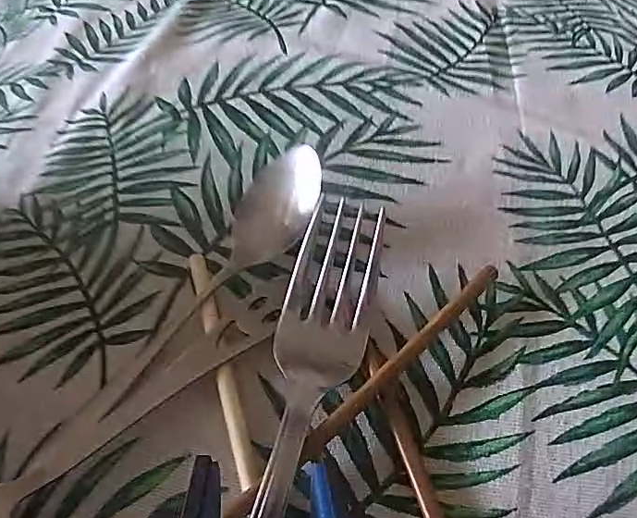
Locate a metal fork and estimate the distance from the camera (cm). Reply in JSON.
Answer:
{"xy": [314, 321], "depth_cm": 17.2}

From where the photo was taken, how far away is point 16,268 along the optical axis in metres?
0.206

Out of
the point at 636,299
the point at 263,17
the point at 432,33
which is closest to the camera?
the point at 636,299

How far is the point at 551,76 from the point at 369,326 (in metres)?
0.180

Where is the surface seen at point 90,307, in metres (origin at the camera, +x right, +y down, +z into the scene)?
(-0.081, 0.016, 0.190)

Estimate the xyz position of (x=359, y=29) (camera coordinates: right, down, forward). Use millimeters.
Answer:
(24, -128, 298)

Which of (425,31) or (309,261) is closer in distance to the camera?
(309,261)

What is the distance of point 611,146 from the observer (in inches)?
9.00

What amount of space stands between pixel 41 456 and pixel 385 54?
0.241m

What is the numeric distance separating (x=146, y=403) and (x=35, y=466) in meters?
0.042

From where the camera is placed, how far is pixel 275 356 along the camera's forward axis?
16.6cm

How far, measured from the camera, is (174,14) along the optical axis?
32.8 centimetres

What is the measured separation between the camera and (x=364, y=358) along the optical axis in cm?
17.1

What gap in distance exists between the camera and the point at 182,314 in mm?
186

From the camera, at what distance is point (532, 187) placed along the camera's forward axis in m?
0.212

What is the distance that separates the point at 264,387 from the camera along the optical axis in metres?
0.167

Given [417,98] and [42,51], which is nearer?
[417,98]
